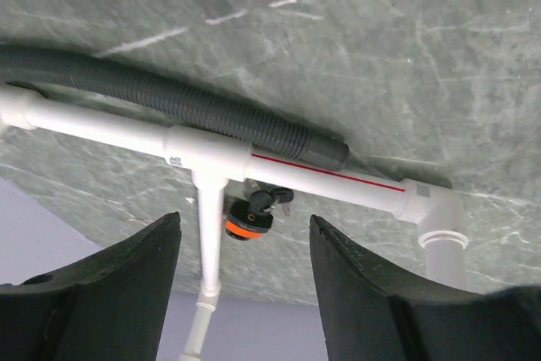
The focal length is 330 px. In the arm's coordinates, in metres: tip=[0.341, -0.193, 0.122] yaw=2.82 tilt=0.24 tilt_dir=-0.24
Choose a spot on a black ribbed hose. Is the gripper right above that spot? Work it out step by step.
Black ribbed hose: pixel (4, 63)
Spot straight below the gripper: (290, 80)
Error right in the picture ~ -0.209 m
Error up in the picture ~ -0.004 m
Picture right, in the arm's axes = (cos(yaw), sin(yaw)) = (cos(2.82), sin(2.82)) = (-0.949, 0.316)
Picture up, in the arm's axes = (-sin(yaw), cos(yaw)) = (-0.316, -0.949)
Move = error right * picture right + error up * picture up = -0.209 * (-0.949, 0.316) + (-0.004) * (-0.316, -0.949) = (0.200, -0.062) m
Target = tip + move = (0.341, -0.193) + (0.200, -0.062) = (0.541, -0.255) m
Length of the move = sqrt(0.200**2 + (-0.062)**2) = 0.209 m
Lined up (within 0.02 m)? 0.209 >= 0.02, so no
